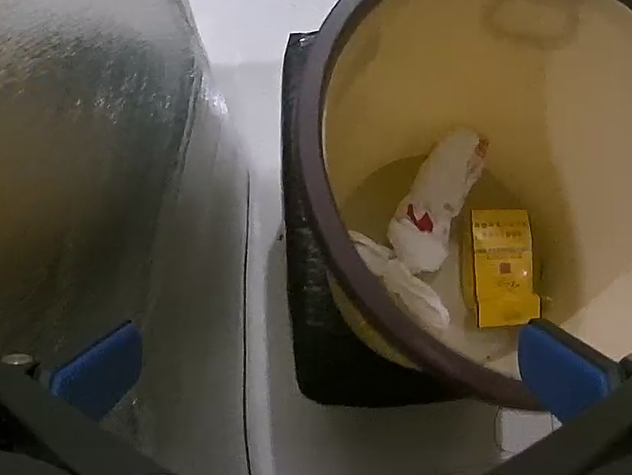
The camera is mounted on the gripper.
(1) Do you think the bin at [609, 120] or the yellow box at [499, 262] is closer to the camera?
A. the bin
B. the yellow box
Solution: A. the bin
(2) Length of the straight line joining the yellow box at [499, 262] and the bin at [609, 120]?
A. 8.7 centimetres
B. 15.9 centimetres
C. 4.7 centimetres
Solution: B. 15.9 centimetres
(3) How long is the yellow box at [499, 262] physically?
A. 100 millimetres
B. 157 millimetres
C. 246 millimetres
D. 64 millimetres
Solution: A. 100 millimetres
